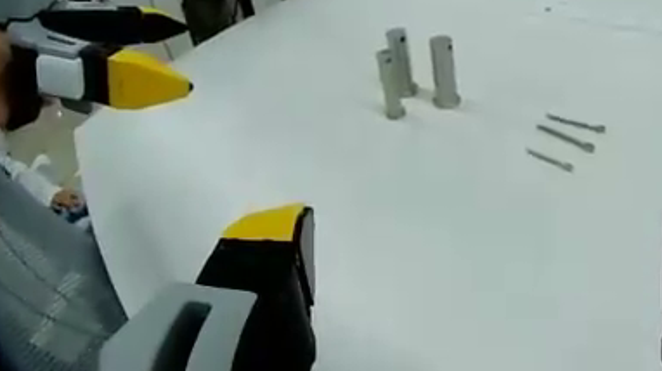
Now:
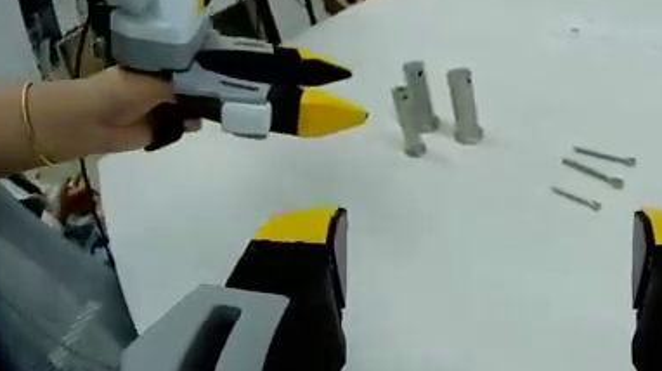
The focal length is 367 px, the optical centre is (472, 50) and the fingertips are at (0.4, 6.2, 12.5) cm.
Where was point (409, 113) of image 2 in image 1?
[391, 77]
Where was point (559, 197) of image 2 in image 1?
[533, 159]
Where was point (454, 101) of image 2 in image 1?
[435, 67]
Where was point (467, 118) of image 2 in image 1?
[446, 84]
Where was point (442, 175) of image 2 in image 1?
[421, 137]
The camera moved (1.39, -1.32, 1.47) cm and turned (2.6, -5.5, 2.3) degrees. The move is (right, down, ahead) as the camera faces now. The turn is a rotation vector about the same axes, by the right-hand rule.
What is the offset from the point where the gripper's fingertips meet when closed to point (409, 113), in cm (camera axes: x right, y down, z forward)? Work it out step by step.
Match in image 1: (391, 77)
Lens distortion: small
Corrected for the turn = (391, 77) rotated by (-2.6, 5.5, -2.3) degrees = (428, 96)
Disparity in x = 428 - 409 = 19 px
Pixels from centre = 428 - 472 = -44 px
Depth = (focal length × move right - pixels from centre × move ahead) / disparity = (367 × 1.39 - (-44) × 1.47) / 19 = (510.13 - (-64.68)) / 19 = 574.81 / 19 = 30.3 cm
Right of the camera = (x - centre x) × depth / focal length = (409 - 472) × 30.3 / 367 = -5.2 cm
Down from the camera = (y - centre y) × depth / focal length = (113 - 50) × 30.3 / 367 = 5.2 cm
From the fingertips = (right, down, depth) - fingertips = (-5.2, 5.2, 30.3) - (0.4, 6.2, 12.5) = (-5.6, -1.0, 17.8) cm
Between the fingers? no
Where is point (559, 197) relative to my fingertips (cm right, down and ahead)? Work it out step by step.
Match in image 1: (533, 159)
Lens distortion: too large to triangulate
Estimated depth ≈ 23.9 cm
Right of the camera ≈ 6.1 cm
Down from the camera ≈ 10.4 cm
From the fingertips = (right, down, depth) - fingertips = (6.1, 10.4, 23.9) - (0.4, 6.2, 12.5) = (5.7, 4.2, 11.4) cm
Between the fingers? no
